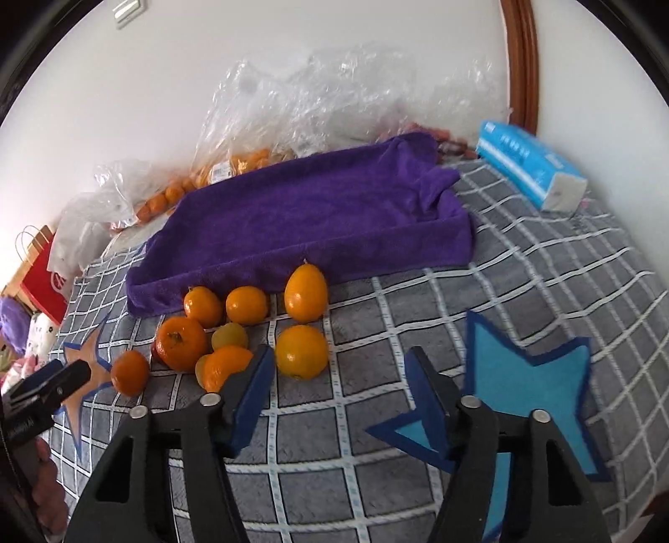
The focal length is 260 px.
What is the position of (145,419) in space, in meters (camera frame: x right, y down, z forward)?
(-0.061, 0.042, 0.056)

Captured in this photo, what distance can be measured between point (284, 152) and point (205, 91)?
25.3 centimetres

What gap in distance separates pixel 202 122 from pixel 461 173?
1.616 ft

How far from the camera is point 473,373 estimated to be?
0.451ft

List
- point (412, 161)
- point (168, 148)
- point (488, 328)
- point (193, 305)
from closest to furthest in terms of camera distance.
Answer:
1. point (488, 328)
2. point (193, 305)
3. point (412, 161)
4. point (168, 148)

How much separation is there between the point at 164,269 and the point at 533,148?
17.97 inches

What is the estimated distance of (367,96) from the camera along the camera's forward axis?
0.961ft

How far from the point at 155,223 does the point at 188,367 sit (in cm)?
35.9

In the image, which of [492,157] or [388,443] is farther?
[492,157]

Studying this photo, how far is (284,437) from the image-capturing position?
12.9cm

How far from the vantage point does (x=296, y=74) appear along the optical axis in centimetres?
34.6

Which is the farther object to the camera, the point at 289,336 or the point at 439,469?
the point at 289,336

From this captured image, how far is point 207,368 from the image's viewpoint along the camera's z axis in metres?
0.14

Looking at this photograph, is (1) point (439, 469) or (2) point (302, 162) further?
(2) point (302, 162)

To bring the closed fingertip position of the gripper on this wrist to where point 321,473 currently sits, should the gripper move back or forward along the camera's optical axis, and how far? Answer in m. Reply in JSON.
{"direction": "back", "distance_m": 0.018}

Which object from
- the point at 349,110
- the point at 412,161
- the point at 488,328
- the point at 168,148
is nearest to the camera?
the point at 488,328

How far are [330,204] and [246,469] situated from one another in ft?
0.87

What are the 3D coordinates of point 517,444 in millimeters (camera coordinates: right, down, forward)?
(57, 51, 56)

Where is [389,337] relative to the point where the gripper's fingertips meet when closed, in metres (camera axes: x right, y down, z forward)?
(0.032, -0.001, 0.038)

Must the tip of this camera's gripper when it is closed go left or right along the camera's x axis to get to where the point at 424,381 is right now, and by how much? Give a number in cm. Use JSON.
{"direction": "right", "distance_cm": 3.0}

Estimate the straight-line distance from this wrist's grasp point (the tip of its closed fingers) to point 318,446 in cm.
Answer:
5.5

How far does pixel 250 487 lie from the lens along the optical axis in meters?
0.11

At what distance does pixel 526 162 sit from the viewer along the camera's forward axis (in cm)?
22.1

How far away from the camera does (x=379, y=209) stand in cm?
25.8

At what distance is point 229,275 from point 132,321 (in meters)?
0.15

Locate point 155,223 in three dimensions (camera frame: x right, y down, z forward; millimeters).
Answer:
(-337, -112, 375)

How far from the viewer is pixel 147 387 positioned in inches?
6.30
